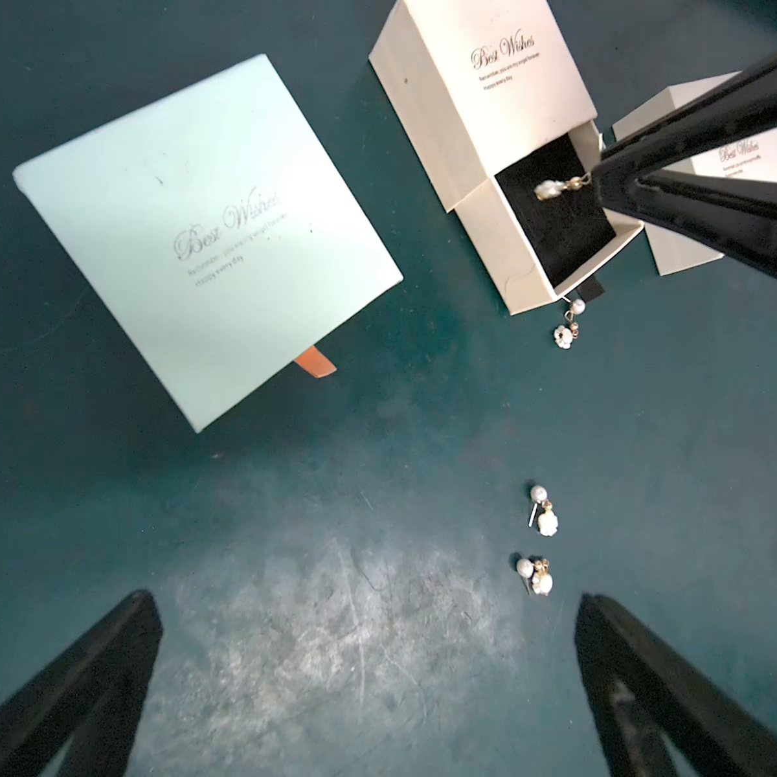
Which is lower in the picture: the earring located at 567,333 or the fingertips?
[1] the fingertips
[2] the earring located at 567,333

[1]

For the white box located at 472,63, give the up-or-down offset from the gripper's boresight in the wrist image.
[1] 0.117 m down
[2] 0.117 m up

[2]

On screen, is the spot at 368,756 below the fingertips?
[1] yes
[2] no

[1]

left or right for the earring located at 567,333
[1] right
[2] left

[1]

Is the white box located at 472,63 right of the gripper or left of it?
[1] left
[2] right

[2]

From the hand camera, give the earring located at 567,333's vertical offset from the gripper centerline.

0.003 m up.

